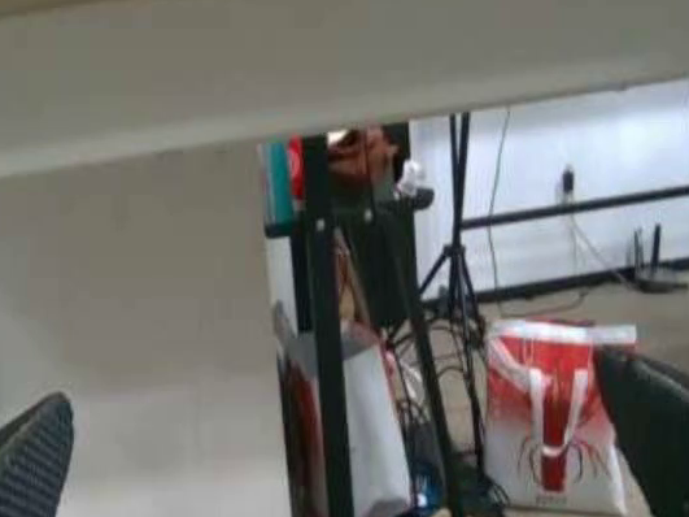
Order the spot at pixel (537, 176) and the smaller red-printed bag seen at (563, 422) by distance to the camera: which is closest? The smaller red-printed bag seen at (563, 422).
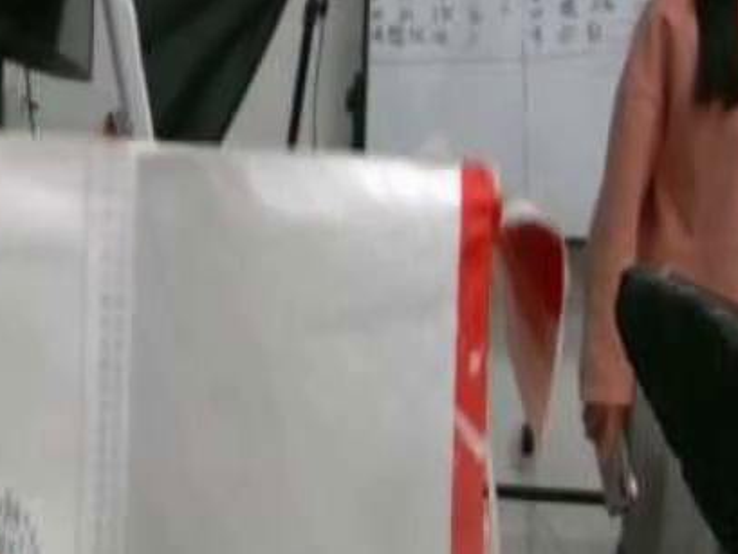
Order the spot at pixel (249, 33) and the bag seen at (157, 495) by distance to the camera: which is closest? The bag seen at (157, 495).
